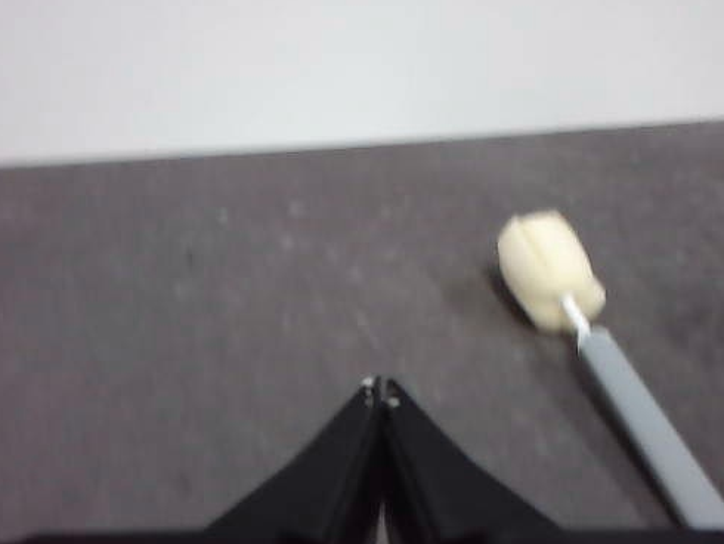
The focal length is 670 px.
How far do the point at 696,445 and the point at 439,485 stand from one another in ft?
0.946

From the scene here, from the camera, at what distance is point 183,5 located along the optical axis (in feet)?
2.228

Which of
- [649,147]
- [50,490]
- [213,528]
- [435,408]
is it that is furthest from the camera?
[649,147]

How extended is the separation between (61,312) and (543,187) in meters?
0.441

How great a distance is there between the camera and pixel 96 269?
497 mm

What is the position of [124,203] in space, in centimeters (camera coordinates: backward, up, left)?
(-61.5, 6.2, 21.4)

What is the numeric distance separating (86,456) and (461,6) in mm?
606

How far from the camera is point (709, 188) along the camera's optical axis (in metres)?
0.651

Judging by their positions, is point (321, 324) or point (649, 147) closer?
point (321, 324)

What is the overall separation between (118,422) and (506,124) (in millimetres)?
606

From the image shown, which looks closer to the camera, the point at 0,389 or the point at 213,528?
the point at 213,528

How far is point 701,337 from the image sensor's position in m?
0.416

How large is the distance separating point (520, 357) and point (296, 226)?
24.5 centimetres

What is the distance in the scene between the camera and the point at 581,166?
2.325 feet

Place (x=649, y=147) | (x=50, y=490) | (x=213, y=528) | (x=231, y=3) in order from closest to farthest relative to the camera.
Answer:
(x=213, y=528), (x=50, y=490), (x=231, y=3), (x=649, y=147)

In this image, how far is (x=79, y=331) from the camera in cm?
42.2

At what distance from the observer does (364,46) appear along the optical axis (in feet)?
2.397

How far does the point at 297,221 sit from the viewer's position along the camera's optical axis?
57.7cm

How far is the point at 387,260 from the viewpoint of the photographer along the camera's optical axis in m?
0.510

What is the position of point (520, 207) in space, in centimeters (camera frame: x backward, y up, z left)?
(-60.5, 5.8, -14.4)

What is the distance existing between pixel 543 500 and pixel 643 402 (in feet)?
0.243

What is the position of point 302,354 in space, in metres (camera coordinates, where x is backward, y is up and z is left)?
(-0.398, -0.049, 0.035)
